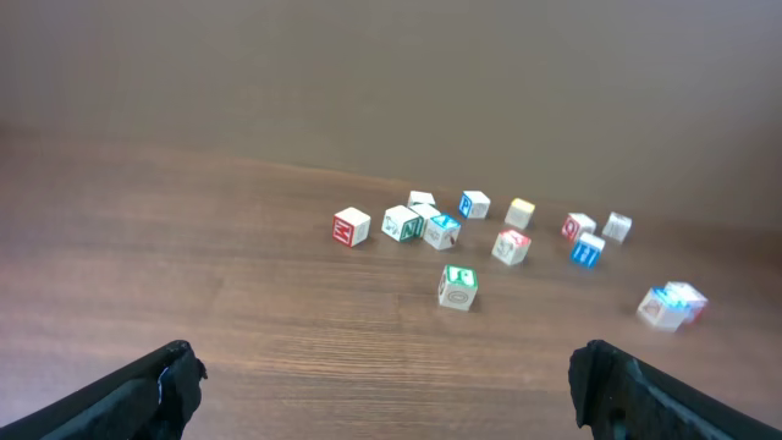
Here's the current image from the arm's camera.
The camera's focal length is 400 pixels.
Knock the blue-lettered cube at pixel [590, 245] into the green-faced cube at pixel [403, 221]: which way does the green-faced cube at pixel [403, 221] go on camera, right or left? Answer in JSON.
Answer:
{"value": "left"}
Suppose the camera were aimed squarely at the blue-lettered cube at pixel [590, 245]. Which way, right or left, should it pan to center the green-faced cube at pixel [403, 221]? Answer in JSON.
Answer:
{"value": "left"}
